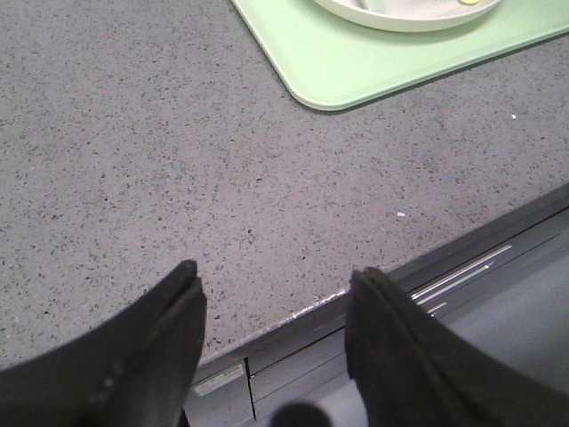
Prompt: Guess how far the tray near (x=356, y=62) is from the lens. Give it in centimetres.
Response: 37.2 centimetres or so.

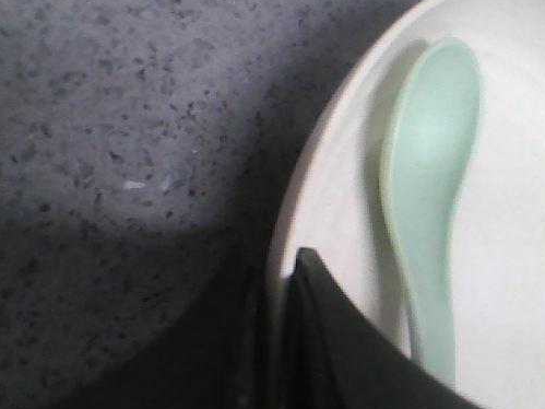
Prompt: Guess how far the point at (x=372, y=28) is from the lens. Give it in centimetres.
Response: 18.4 centimetres or so.

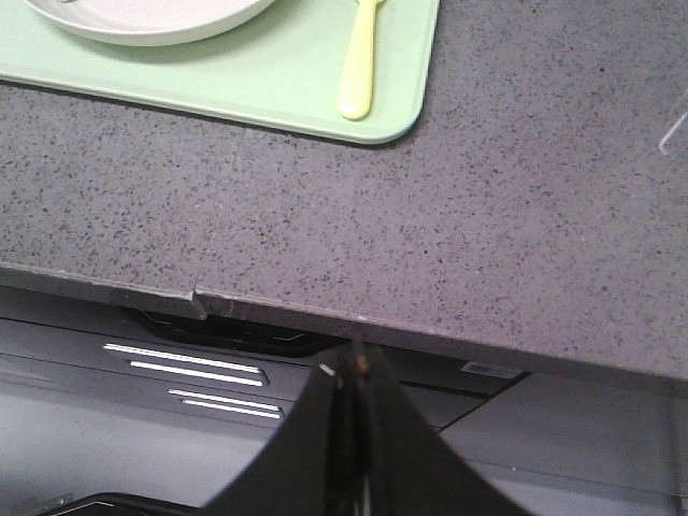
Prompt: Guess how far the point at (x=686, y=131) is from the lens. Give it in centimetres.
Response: 35.6 centimetres or so.

